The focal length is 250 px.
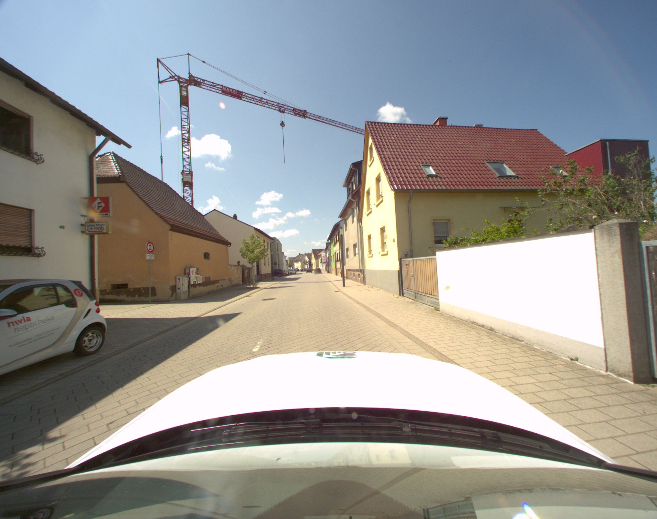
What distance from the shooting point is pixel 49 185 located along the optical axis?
7614 millimetres

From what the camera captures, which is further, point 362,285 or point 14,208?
point 362,285

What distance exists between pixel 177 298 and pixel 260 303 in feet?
21.0

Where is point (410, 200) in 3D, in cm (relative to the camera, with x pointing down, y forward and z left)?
(-263, 1130, -355)

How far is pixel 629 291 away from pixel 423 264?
5.75 m

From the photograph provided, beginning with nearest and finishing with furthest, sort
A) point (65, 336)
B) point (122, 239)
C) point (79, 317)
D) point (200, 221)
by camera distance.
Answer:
point (65, 336)
point (79, 317)
point (122, 239)
point (200, 221)

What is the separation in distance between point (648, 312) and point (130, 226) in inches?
729

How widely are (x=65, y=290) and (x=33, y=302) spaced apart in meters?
0.77

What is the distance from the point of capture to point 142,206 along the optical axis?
1371cm

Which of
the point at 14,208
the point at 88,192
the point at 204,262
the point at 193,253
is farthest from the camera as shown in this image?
the point at 204,262

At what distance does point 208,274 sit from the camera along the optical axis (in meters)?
18.9

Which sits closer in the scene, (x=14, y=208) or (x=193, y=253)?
(x=14, y=208)

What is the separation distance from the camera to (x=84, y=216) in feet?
28.3

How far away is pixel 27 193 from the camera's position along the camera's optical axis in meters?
7.02

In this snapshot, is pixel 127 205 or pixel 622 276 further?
pixel 127 205

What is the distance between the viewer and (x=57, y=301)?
4542 millimetres

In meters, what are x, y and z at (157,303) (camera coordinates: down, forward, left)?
(2.36, 13.00, 9.27)

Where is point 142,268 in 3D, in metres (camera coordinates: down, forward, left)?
(0.56, 13.58, 10.56)

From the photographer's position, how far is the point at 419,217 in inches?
457

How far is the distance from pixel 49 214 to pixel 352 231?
1821cm

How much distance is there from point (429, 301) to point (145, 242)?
14.9m

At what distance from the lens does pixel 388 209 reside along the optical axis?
1237 centimetres

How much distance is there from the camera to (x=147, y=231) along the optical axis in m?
13.7
